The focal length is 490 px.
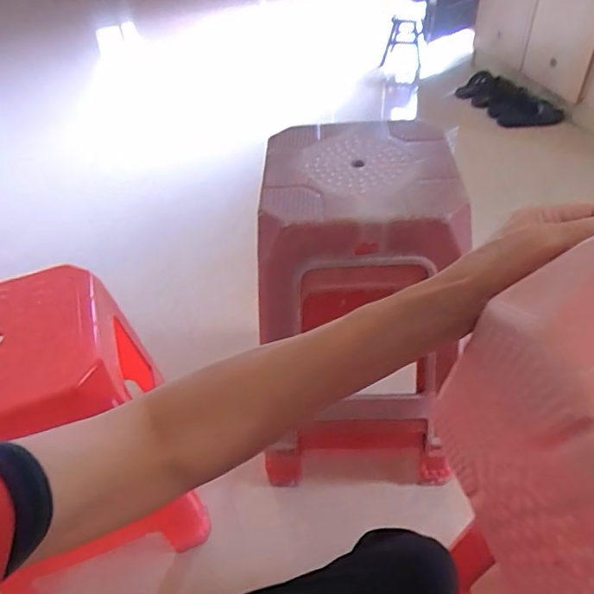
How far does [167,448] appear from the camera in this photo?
12.10 inches

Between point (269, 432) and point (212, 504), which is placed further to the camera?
point (212, 504)

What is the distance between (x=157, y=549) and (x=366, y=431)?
17.57 inches

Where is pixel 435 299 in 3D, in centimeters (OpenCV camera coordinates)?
(8.8, 0.1, 31.5)

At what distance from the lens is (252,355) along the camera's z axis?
0.332 meters

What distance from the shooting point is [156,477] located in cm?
30.4

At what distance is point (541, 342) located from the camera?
240mm

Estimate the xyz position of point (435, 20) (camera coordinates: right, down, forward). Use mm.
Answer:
(677, -1352, 2418)

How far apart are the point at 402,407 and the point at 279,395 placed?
552mm

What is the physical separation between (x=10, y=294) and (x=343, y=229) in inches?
20.70

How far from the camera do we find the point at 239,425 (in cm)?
32.2

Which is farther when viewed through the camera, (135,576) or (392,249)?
(135,576)

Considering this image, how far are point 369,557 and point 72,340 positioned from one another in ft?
1.575

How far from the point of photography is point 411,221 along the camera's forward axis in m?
0.605

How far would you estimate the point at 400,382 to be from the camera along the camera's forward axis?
0.805m

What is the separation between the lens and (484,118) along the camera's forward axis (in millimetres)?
2161

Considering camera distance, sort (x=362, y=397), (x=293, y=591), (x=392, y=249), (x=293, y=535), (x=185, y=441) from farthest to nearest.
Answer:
(x=293, y=535) > (x=362, y=397) > (x=392, y=249) > (x=293, y=591) > (x=185, y=441)

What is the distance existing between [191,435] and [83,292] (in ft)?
1.742

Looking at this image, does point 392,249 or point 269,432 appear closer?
point 269,432

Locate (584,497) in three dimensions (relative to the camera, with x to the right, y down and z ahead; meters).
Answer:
(0.142, 0.100, 0.246)

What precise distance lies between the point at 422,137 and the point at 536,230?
496mm

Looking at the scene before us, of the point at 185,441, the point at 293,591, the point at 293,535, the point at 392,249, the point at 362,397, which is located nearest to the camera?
the point at 185,441

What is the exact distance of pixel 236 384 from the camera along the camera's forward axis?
324 mm
